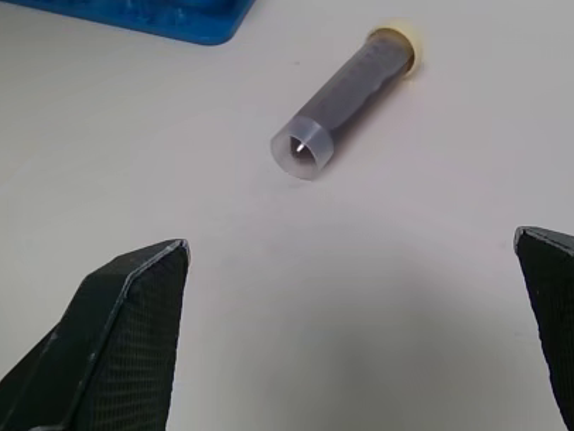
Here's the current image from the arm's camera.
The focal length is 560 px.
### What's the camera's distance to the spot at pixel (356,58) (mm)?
302 mm

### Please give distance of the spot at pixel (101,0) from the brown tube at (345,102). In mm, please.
176 mm

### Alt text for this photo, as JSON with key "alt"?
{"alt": "A dark-filled tube with a pale yellow end lies on a whitish surface, with a blue object at the top edge and black gripper fingers at the sides."}

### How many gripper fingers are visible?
Two gripper fingers are visible.

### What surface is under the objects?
They are on a plain, smooth, whitish surface.

